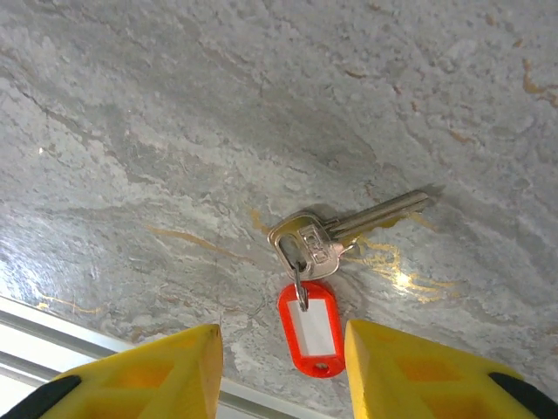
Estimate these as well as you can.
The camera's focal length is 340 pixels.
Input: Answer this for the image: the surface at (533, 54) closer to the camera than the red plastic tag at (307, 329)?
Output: yes
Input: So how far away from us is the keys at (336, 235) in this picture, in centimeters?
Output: 11.5 cm
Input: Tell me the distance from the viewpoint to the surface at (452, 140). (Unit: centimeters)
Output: 9.7 cm
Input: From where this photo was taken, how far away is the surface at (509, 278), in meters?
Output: 0.112 m
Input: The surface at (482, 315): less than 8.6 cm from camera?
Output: no
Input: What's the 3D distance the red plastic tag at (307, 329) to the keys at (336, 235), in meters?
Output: 0.043 m
